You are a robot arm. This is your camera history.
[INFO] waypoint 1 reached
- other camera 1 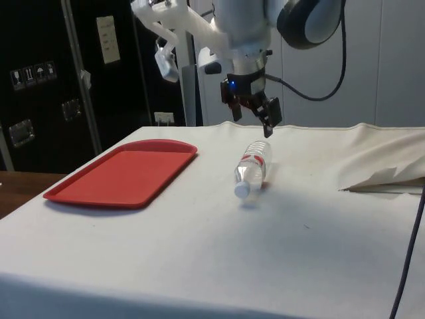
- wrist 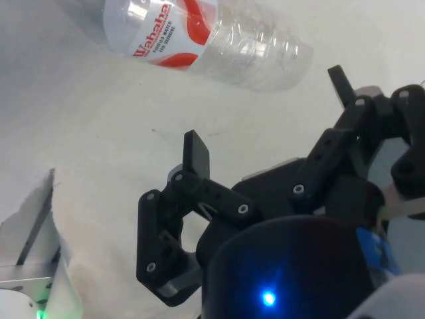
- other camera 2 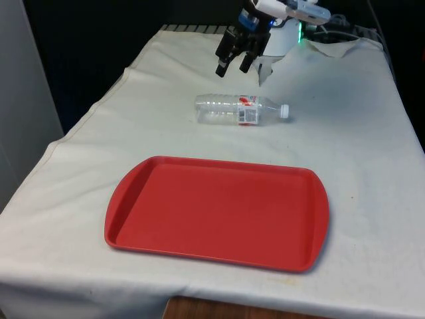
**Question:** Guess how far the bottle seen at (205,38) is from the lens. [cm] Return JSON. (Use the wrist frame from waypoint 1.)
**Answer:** {"result_cm": 26.6}

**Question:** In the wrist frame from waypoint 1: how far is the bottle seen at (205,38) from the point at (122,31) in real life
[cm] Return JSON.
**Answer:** {"result_cm": 5.4}

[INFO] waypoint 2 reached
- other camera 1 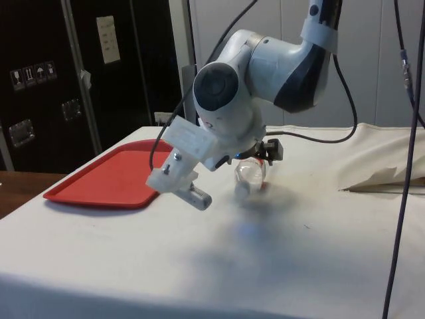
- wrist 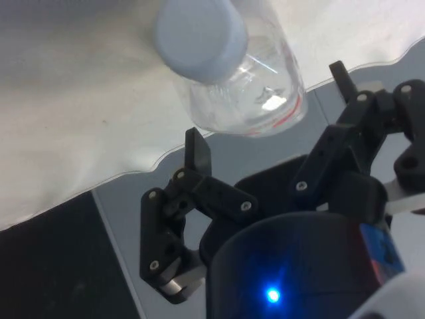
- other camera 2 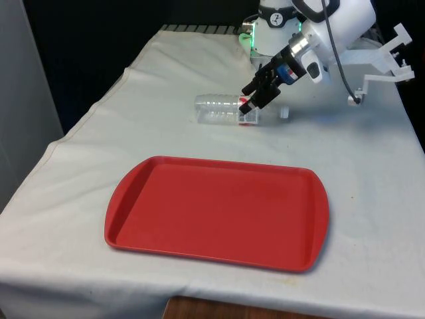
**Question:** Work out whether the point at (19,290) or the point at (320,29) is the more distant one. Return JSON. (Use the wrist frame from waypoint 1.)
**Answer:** {"result": "point at (19,290)"}

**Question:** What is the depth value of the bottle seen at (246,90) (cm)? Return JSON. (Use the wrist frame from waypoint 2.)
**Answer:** {"result_cm": 18.4}

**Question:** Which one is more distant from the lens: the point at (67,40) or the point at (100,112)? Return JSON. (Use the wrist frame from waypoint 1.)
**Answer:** {"result": "point at (100,112)"}

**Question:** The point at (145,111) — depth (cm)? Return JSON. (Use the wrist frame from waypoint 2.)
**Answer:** {"result_cm": 35.2}

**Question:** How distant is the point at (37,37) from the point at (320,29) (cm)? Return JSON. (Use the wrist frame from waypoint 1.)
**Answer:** {"result_cm": 25.5}

